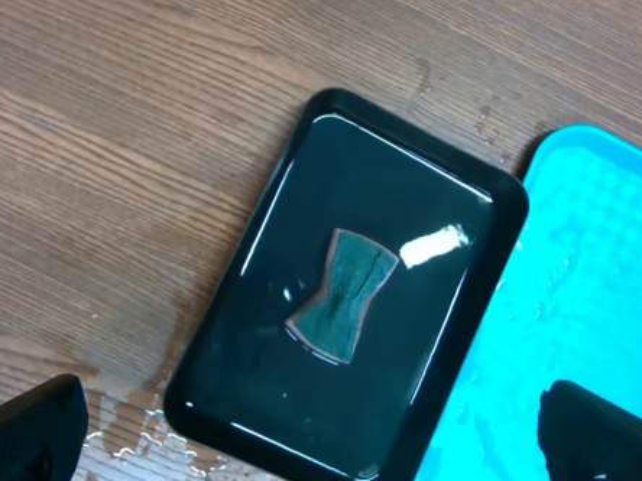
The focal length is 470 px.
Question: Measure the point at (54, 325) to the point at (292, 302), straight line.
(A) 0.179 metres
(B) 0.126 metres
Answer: A

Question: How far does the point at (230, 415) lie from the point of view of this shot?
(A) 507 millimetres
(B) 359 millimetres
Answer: B

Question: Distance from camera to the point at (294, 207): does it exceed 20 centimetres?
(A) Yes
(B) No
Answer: A

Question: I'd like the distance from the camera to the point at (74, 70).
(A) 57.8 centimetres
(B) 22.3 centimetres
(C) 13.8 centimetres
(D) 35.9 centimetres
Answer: D

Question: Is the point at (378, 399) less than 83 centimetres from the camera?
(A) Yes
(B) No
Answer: A

